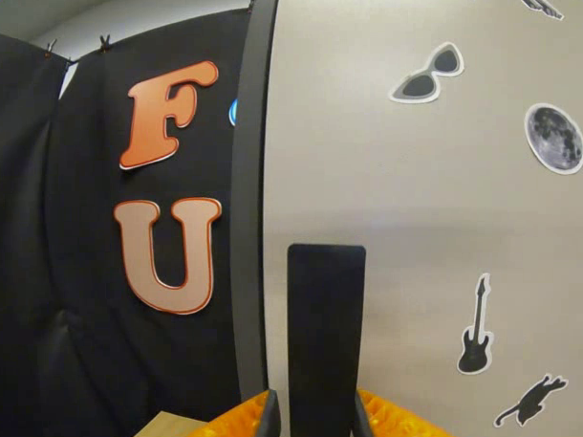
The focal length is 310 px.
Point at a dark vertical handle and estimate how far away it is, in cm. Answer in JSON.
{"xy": [323, 265], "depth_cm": 10.7}
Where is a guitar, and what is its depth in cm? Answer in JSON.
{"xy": [476, 338], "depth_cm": 13.9}
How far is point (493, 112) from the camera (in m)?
0.119
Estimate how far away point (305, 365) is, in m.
0.113
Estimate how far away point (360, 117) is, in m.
0.131
